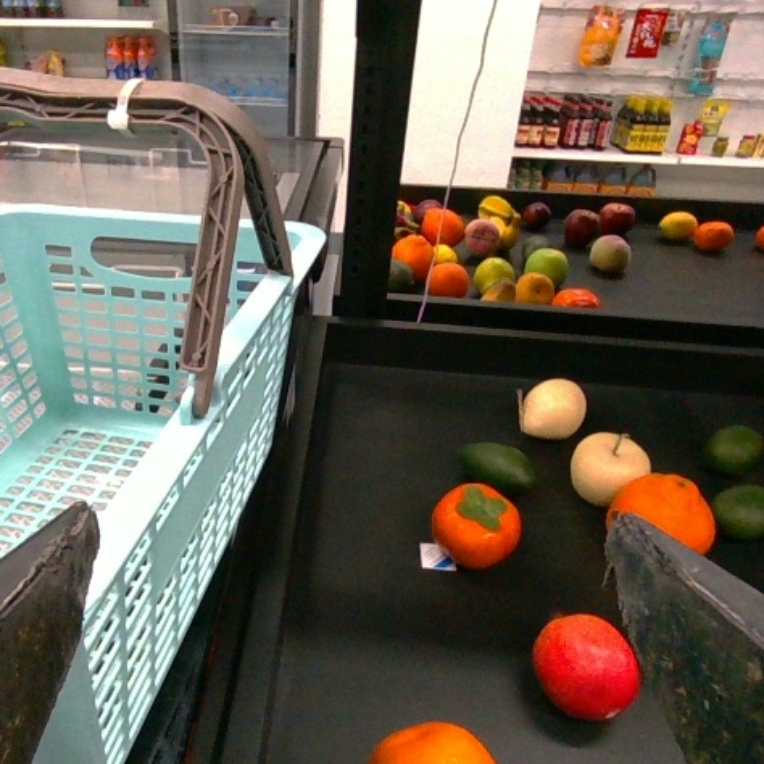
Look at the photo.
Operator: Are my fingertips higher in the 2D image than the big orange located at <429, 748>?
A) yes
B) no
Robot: A
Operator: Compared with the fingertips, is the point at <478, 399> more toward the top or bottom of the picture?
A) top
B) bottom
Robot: A
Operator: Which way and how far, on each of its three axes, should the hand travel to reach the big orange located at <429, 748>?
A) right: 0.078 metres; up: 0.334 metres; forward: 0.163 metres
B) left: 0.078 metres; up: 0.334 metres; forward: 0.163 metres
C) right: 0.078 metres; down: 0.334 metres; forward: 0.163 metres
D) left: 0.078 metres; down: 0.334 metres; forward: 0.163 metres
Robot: C
